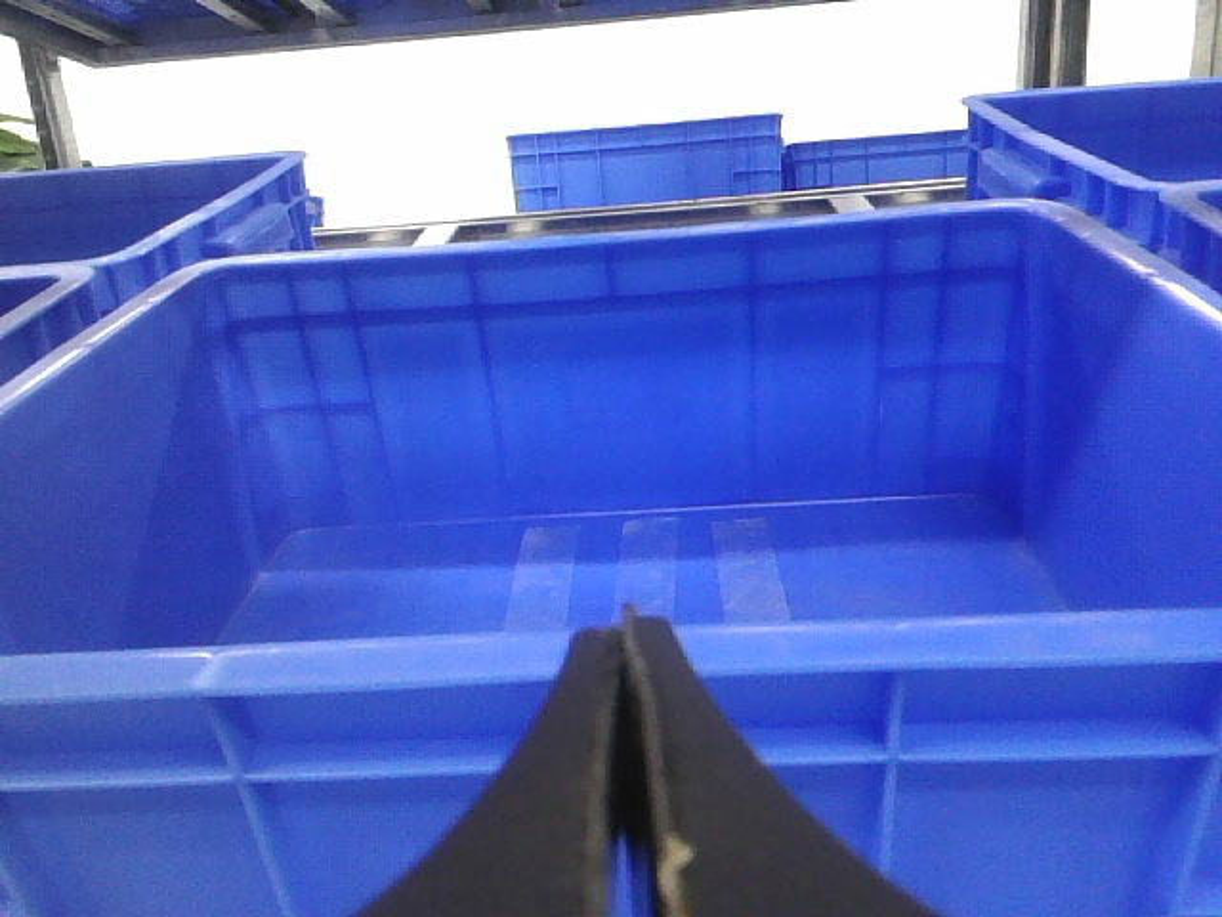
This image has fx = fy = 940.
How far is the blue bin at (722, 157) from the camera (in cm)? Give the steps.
Physical size ≈ 42.9 cm
Opposite edges: (513, 175), (781, 152)
Apparent size = sqrt((781 - 513)^2 + (175 - 152)^2) = 269 px
Depth = focal length * physical size / apparent size = 940 * 42.9 / 269 = 149.9 cm
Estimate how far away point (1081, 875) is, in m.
0.22
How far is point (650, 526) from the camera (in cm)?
52.1
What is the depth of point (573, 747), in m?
0.08
